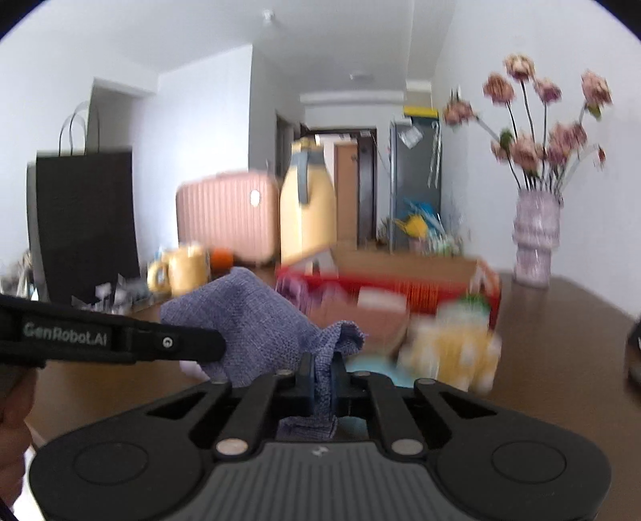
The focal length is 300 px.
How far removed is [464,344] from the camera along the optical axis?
0.219 meters

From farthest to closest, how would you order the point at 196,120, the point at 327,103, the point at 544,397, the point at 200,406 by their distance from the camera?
1. the point at 327,103
2. the point at 196,120
3. the point at 544,397
4. the point at 200,406

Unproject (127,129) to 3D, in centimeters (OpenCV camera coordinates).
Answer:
(-255.1, -210.2, 286.9)

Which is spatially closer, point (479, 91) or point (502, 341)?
point (502, 341)

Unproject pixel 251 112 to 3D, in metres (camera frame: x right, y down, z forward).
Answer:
(-0.730, -1.849, 2.668)

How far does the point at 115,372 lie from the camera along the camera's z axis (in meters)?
0.274

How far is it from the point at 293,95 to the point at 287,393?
185.93 inches

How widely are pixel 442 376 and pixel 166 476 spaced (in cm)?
21.0

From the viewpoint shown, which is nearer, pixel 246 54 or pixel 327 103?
pixel 246 54

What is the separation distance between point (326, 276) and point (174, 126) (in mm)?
3453

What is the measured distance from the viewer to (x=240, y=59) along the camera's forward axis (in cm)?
240.9

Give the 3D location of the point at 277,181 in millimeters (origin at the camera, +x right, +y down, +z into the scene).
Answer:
(-117, -288, 756)

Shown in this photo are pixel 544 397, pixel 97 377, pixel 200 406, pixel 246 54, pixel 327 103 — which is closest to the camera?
pixel 200 406

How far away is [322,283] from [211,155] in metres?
3.013

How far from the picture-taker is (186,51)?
2222 millimetres

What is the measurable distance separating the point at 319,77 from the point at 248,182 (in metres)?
3.775

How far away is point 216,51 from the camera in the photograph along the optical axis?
7.745 ft

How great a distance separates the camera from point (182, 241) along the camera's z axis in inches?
30.64

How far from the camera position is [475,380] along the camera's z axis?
0.750 ft

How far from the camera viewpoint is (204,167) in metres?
2.850

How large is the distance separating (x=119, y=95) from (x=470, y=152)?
4.202 metres

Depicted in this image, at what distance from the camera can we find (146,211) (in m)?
3.150

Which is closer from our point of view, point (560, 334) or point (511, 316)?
point (560, 334)
